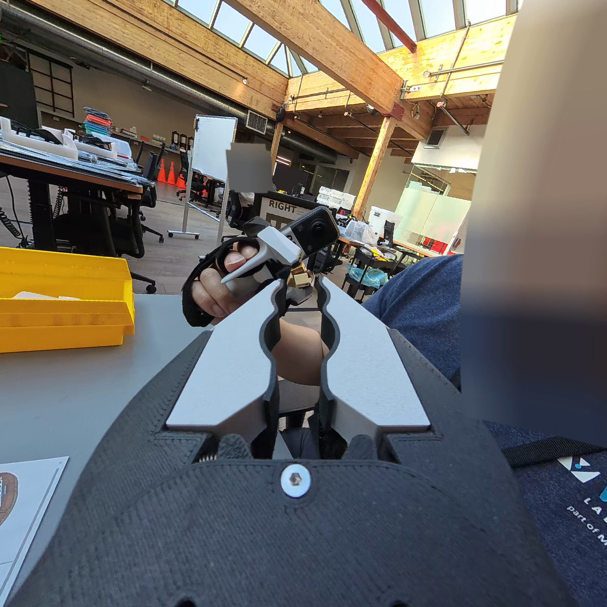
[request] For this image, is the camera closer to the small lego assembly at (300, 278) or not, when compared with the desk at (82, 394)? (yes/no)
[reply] Yes
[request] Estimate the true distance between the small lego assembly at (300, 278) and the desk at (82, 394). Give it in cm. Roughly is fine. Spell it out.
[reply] Forty-three centimetres
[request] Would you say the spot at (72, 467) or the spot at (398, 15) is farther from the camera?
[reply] The spot at (398, 15)
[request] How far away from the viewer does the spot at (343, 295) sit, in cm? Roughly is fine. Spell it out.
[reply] Twelve centimetres
